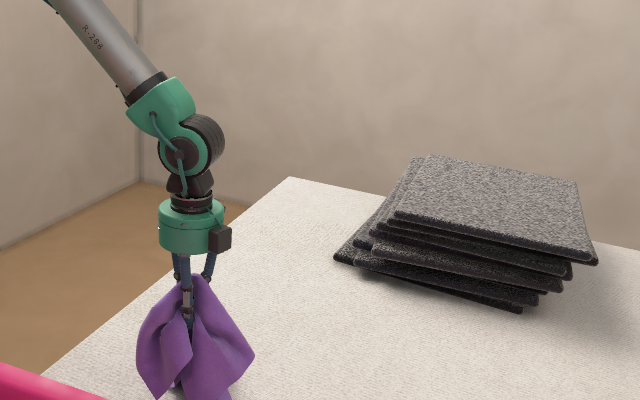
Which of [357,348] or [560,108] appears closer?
[357,348]

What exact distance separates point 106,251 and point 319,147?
1.312 metres

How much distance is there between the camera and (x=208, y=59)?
355.1cm

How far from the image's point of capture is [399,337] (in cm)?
130.2

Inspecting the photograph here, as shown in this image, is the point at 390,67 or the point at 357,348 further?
the point at 390,67

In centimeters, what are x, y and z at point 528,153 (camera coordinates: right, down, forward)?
(109.8, -24.5, 314.3)

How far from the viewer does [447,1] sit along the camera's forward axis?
9.928 ft

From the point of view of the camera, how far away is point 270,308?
1356 mm

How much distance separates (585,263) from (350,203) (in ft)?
2.670

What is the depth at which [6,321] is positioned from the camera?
7.986ft

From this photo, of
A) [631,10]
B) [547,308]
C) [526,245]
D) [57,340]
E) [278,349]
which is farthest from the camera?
[631,10]

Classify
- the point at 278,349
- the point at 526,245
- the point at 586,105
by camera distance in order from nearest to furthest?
the point at 278,349
the point at 526,245
the point at 586,105

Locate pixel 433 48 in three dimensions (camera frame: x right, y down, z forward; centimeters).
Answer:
(59.4, -79.2, 312.2)

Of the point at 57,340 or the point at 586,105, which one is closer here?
the point at 57,340

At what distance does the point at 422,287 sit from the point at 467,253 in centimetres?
14.9

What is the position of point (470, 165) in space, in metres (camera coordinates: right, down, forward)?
(0.469, -0.107, 1.859)

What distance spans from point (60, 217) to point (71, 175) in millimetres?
242

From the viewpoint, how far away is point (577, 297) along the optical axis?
155.3 cm

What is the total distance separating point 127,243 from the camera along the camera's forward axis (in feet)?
10.378

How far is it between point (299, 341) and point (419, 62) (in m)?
2.249

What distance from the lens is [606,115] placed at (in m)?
2.964

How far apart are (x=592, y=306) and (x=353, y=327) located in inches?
25.57

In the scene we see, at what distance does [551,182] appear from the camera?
1.783 meters
